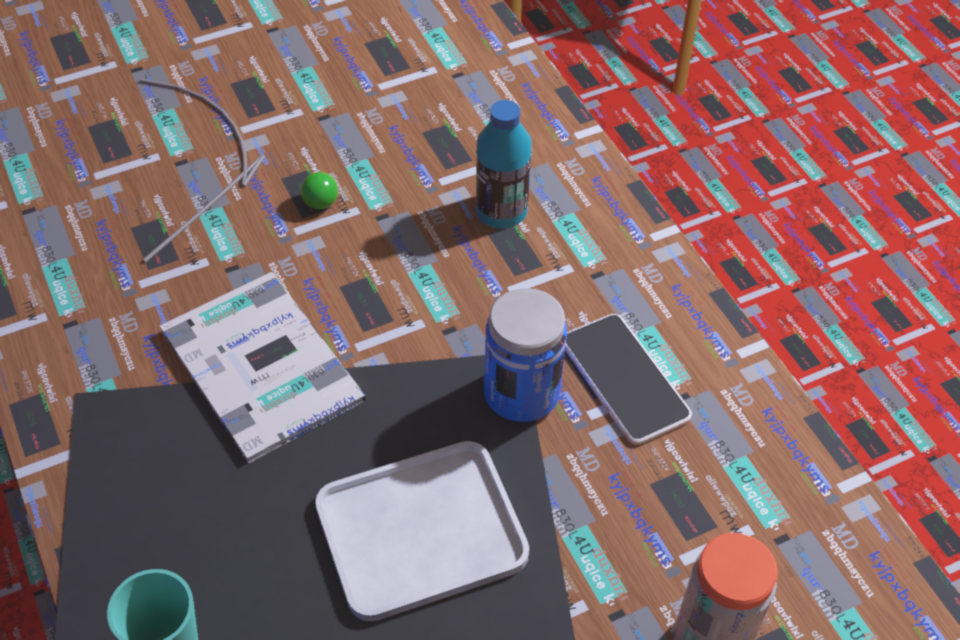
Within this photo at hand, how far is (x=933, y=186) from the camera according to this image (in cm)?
270.7

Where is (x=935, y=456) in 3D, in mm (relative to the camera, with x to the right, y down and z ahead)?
(813, 244, 2299)

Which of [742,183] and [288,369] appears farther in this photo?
[742,183]

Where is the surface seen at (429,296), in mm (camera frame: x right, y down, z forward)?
(-52, -24, 1321)

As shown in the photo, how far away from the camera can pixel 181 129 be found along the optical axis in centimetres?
146.6

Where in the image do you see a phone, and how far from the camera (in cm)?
(626,379), 125.1 cm

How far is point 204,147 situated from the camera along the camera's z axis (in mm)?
1449

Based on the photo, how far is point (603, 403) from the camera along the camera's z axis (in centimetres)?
123.8

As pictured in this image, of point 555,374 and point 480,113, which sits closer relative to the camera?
point 555,374

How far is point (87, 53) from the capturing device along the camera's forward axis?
1.543 metres

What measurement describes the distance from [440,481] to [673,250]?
37.5 centimetres

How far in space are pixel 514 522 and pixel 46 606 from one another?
1242 millimetres

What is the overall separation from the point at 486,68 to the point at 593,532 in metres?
0.626

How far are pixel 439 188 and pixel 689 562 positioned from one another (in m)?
0.507

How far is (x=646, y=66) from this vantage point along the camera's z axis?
9.600ft

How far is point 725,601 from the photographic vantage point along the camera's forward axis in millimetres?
973

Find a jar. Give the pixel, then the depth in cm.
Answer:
(728, 590), 97.4 cm

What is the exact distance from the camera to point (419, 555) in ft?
3.726

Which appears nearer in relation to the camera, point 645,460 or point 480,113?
point 645,460
